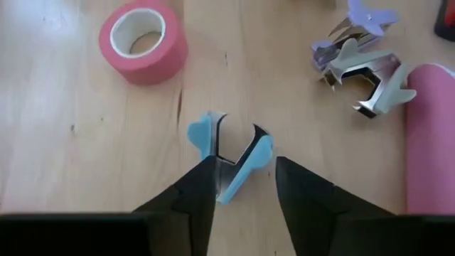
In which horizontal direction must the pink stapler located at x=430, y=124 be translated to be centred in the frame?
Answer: left
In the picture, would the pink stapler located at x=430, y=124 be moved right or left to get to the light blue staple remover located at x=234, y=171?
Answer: left
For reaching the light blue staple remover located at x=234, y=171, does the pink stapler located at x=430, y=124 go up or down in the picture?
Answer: down
